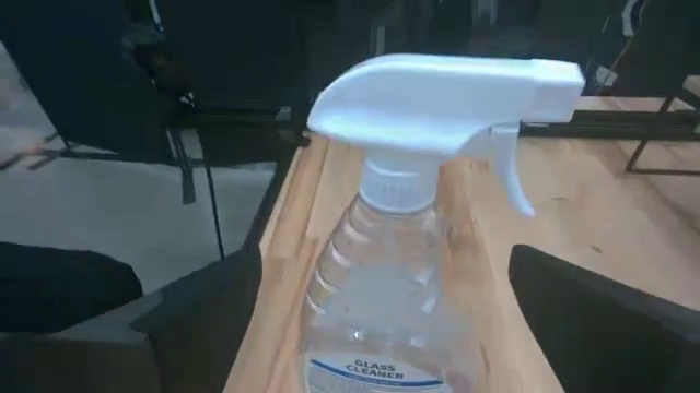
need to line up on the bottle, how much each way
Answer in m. Right by 0.018 metres; up by 0.040 metres.
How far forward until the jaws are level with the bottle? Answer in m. 0.042 metres.
